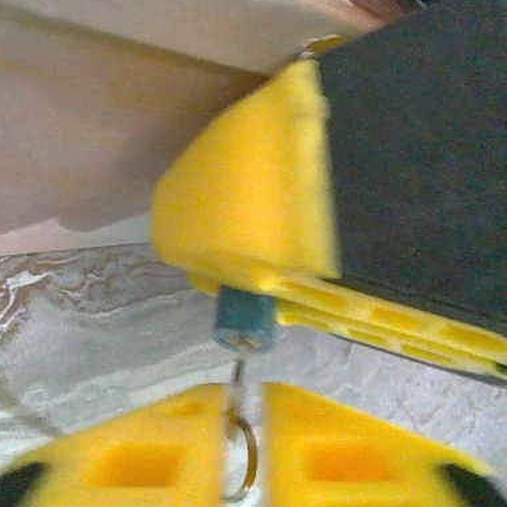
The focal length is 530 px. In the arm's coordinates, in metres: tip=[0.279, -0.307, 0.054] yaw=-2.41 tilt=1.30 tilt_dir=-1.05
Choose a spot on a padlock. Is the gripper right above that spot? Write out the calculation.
Padlock: at (242, 319)
Spot straight below the gripper: (243, 412)
Gap right in the image: about -0.008 m
Gap up in the image: about 0.010 m
Image right, in the arm's axes = (cos(yaw), sin(yaw)) = (cos(-2.41), sin(-2.41)) = (-0.744, -0.668)
Image up, in the arm's axes = (-sin(yaw), cos(yaw)) = (0.668, -0.744)
Move = gap right * image right + gap up * image up = -0.008 * (-0.744, -0.668) + 0.010 * (0.668, -0.744) = (0.013, -0.002) m
New position = tip + move = (0.279, -0.307) + (0.013, -0.002) = (0.292, -0.309) m
Distance to move = sqrt(0.013^2 + (-0.002)^2) = 0.013 m
Lined up (within 0.02 m)? 0.013 < 0.02, so yes
